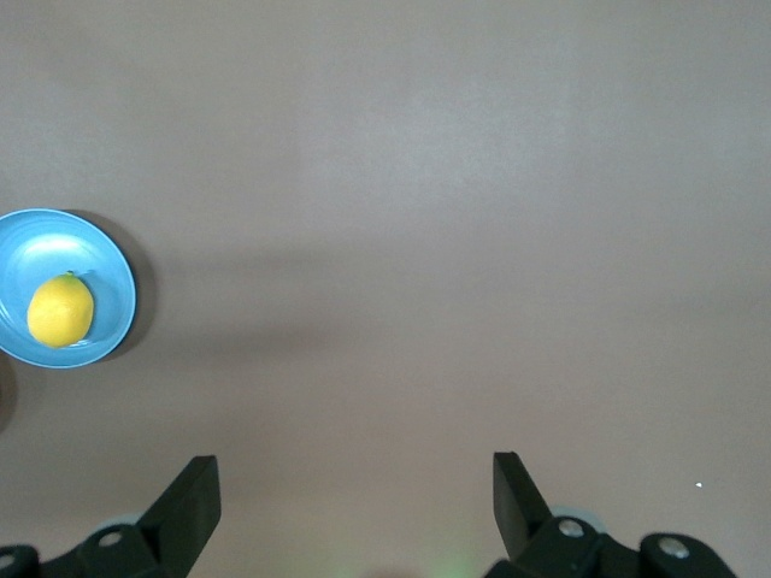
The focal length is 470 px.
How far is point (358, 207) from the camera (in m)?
0.590
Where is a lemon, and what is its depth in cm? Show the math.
Location: (60, 310)
Edge pixels: (37, 289), (83, 335)
Apparent size = sqrt((83 - 37)^2 + (335 - 289)^2) = 65 px
True size: about 7.1 cm
Depth = focal length * true size / apparent size = 470 * 7.1 / 65 = 51.3 cm
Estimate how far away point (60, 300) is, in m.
0.530
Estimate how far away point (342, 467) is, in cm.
66.3
